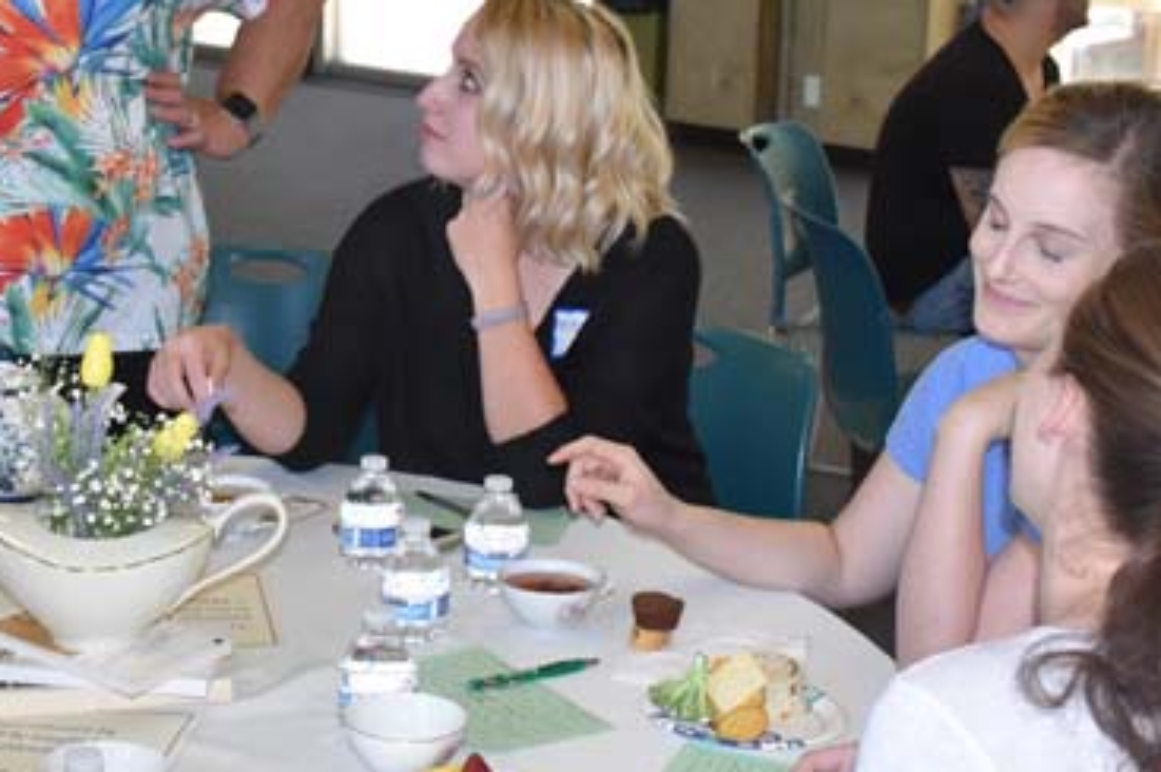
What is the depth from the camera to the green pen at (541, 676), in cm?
201.7
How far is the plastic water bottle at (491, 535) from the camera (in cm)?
229.1
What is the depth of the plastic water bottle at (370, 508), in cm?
234.4
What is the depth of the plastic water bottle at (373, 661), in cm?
189.9
